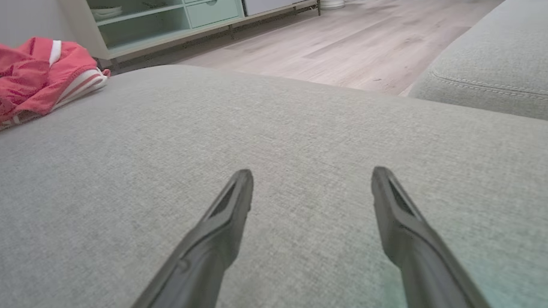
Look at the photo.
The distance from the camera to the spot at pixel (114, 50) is 69.3 in.
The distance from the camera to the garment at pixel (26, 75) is 12.8 in.
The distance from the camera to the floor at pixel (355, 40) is 72.2 in.
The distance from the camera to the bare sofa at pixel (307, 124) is 8.0 in.
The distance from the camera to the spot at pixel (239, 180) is 3.9 in.
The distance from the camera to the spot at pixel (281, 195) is 5.5 in.
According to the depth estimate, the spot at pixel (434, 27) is 72.3 in from the camera.
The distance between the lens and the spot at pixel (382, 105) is 8.7 in.
